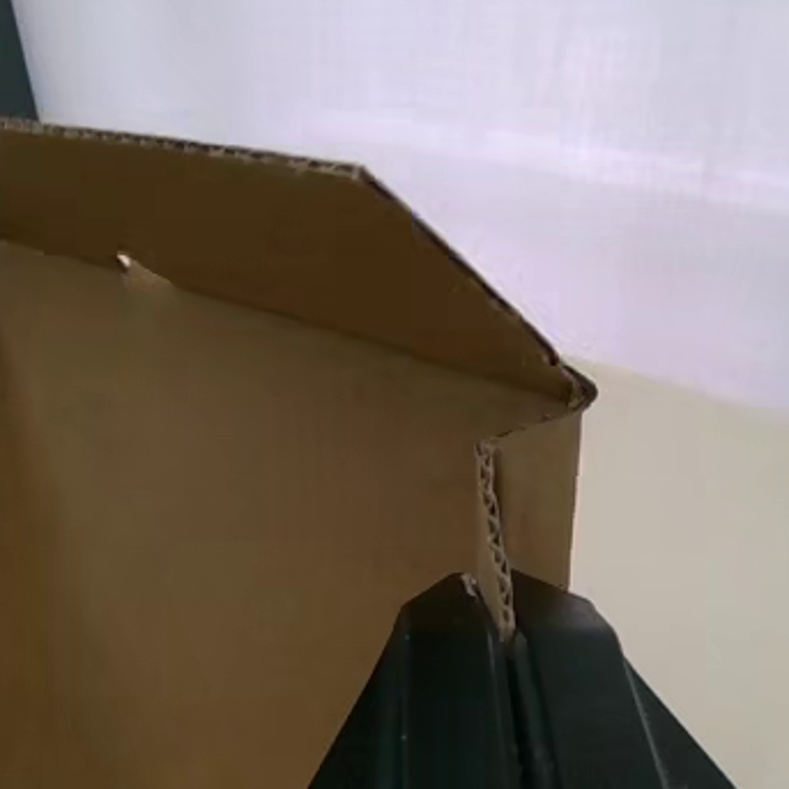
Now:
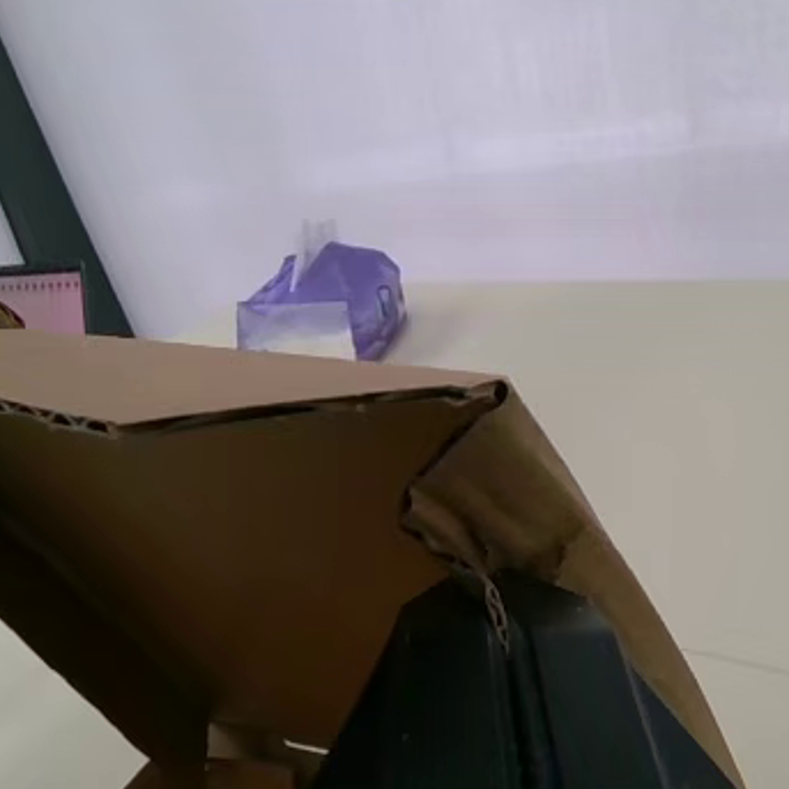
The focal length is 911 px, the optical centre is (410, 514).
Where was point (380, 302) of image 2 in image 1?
hidden
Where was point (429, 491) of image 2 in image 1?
on the gripper
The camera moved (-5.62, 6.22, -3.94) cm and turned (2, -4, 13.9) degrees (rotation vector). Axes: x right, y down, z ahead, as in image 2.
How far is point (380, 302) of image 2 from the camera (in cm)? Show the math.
Same point in image 1: hidden, so can't triangulate
Depth ~ 66.2 cm
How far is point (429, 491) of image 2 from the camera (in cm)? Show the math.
Same point in image 1: it moves with the camera, so can't triangulate
Depth ~ 8.7 cm
